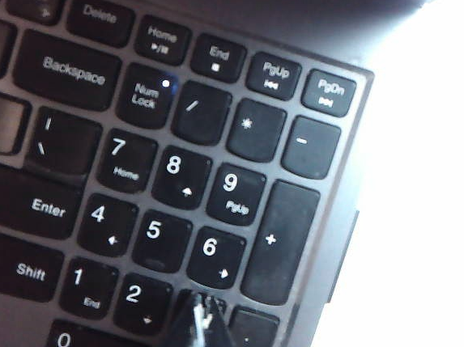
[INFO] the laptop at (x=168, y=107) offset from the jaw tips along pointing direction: 0.028 meters.
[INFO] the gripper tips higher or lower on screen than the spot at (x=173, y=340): Higher.
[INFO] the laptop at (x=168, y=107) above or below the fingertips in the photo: Above.
